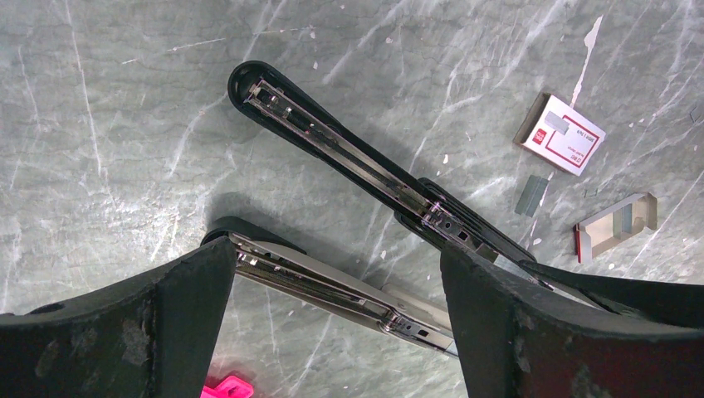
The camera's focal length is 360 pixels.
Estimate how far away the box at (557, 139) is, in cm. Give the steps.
Actual size ~ 3.9 cm
Edge pixels: (546, 159), (574, 110)
Size in pixels = sqrt((574 - 546)**2 + (159 - 110)**2) = 56 px
Distance = focal length * actual size / size in pixels = 360 * 3.9 / 56 = 25.1 cm
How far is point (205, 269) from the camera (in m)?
0.119
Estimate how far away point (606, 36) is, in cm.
25.5
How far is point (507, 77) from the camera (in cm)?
24.4
